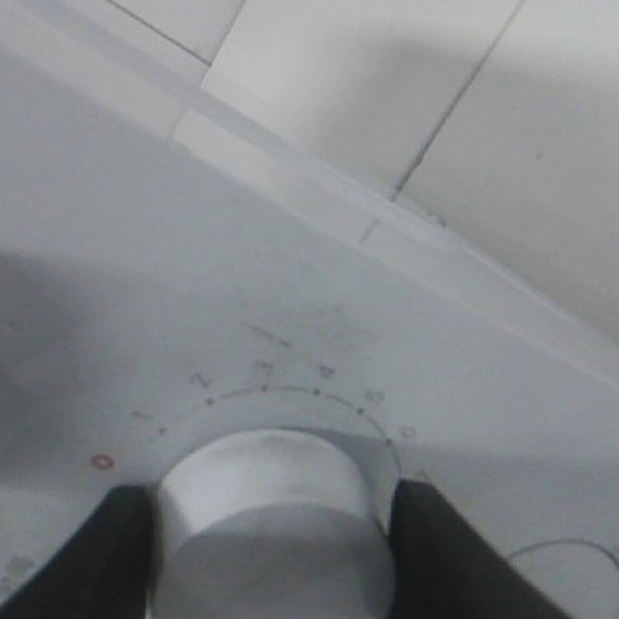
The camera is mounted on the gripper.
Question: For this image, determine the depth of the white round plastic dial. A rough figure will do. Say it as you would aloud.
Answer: Eleven centimetres

